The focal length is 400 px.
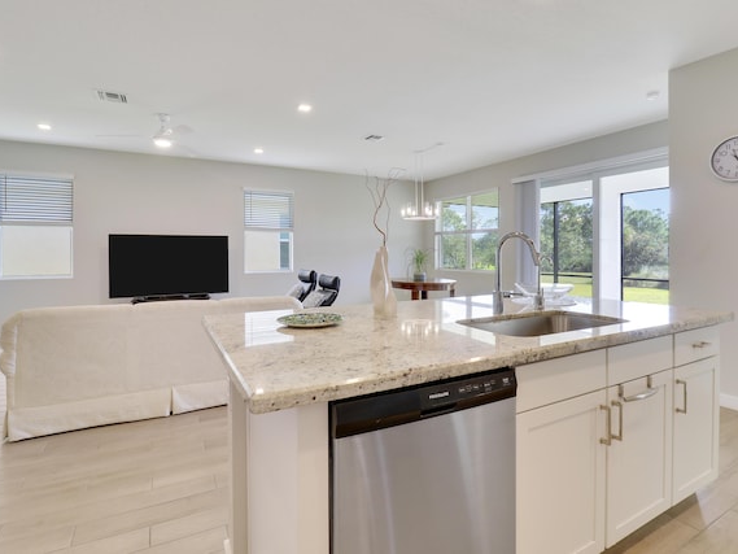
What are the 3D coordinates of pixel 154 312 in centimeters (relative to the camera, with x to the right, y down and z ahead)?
(-150, 25, 281)

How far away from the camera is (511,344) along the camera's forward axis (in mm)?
1201

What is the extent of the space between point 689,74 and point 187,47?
3796mm

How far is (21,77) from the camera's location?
329 centimetres

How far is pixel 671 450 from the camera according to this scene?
1.61m

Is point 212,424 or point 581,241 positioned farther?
point 581,241

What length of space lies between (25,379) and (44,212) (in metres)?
3.85

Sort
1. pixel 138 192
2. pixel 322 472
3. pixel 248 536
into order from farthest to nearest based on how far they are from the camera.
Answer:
pixel 138 192 → pixel 248 536 → pixel 322 472

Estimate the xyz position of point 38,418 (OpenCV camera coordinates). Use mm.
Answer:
(-2080, 889, 2519)

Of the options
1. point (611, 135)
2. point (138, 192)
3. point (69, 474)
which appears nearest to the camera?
point (69, 474)

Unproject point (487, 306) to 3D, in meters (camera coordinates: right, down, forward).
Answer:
(0.61, 0.15, 2.07)

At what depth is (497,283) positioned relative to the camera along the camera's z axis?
2.05m

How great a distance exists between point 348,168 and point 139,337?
4.81 metres

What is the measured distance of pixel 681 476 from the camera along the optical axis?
1.67 meters

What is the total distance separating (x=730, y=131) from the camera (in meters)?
2.96

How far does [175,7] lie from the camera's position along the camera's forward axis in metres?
2.39

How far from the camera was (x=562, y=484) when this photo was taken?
126cm

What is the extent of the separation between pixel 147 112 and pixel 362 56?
2.44 metres

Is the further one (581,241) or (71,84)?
(581,241)

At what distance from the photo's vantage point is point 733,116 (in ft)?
9.66

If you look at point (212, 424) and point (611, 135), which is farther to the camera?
point (611, 135)

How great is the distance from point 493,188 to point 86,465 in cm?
615

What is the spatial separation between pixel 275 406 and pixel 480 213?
668 cm
